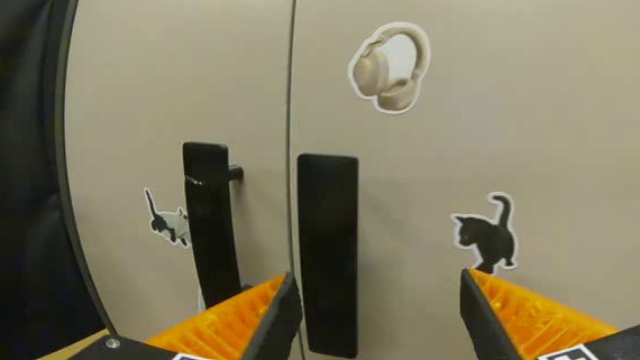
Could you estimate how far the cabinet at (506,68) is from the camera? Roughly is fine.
About 6 inches.

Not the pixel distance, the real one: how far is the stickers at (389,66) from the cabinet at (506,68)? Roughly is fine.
About 3 inches.

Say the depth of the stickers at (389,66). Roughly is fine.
About 7 inches.

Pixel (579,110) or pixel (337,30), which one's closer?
Pixel (579,110).

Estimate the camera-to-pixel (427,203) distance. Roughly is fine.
About 8 inches.

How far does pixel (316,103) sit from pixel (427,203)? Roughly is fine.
About 4 inches.

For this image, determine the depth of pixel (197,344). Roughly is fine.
About 4 inches.

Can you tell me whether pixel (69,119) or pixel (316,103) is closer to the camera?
Pixel (316,103).

